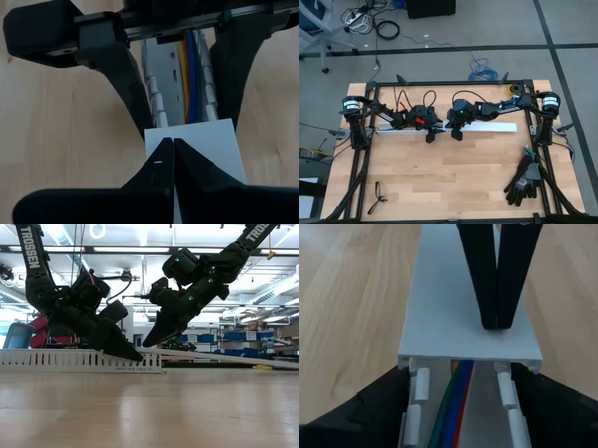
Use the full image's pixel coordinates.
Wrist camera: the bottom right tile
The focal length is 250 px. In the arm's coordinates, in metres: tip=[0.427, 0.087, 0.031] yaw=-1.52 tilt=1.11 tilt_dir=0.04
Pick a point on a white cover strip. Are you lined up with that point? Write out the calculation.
White cover strip: at (461, 306)
Spot straight below the gripper: (462, 373)
Gap right in the picture ≈ -0.001 m
Gap up in the picture ≈ 0.021 m
Picture right, in the arm's axes = (cos(yaw), sin(yaw)) = (cos(-1.52), sin(-1.52)) = (0.051, -0.999)
Picture up, in the arm's axes = (-sin(yaw), cos(yaw)) = (0.999, 0.051)
Move = gap right × picture right + gap up × picture up = -0.001 × (0.051, -0.999) + 0.021 × (0.999, 0.051) = (0.021, 0.002) m
New position = tip + move = (0.427, 0.087) + (0.021, 0.002) = (0.448, 0.089) m
Length of the move = √(0.021² + 0.002²) = 0.021 m
Lined up (within 0.02 m)? 0.021 ≥ 0.02, so no
